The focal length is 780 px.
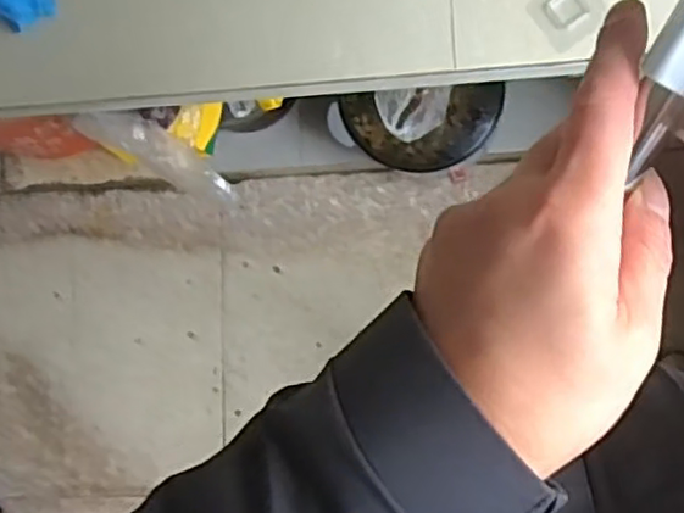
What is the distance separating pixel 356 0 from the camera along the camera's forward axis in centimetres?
68.5

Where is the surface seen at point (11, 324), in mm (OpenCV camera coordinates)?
(-608, 126, 1556)

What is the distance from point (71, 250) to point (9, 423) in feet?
1.184

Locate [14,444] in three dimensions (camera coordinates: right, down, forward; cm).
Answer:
(-58.9, 34.2, 152.5)

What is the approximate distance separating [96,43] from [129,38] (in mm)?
31

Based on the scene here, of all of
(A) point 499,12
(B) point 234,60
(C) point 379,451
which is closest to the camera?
(C) point 379,451

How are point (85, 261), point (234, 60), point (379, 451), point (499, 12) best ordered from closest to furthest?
point (379, 451) < point (499, 12) < point (234, 60) < point (85, 261)

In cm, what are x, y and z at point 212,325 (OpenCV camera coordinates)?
(-22.7, 12.5, 146.1)

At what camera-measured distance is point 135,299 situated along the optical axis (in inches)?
59.59

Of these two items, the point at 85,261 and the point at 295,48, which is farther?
the point at 85,261

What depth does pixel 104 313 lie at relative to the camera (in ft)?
5.034

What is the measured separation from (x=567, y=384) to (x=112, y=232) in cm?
143.5

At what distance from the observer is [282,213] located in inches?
57.08

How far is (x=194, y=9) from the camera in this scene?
0.732m

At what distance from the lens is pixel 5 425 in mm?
1595

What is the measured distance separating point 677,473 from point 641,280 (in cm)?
11.1

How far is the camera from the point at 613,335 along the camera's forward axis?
219 mm

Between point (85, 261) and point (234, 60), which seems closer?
point (234, 60)

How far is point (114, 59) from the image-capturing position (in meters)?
0.745

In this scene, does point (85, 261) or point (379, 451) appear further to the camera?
point (85, 261)

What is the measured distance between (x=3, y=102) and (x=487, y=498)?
687mm

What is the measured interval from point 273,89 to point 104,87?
15.6cm

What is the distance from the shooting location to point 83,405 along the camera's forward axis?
151.8 cm
